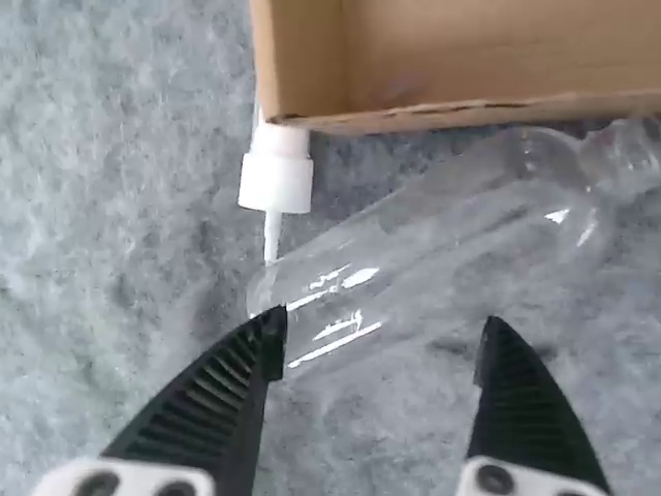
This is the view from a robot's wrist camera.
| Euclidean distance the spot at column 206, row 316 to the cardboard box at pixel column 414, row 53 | 13 cm |
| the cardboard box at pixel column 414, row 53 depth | 17 cm |
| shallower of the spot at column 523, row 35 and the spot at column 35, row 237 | the spot at column 523, row 35 |
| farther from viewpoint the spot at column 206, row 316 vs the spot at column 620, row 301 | the spot at column 206, row 316 |
